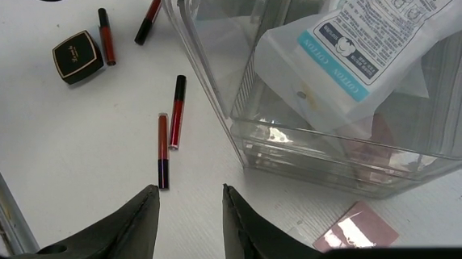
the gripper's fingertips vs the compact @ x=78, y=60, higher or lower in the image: lower
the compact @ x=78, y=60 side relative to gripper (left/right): left
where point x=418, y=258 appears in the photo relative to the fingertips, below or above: below
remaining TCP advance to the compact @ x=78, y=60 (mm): 319
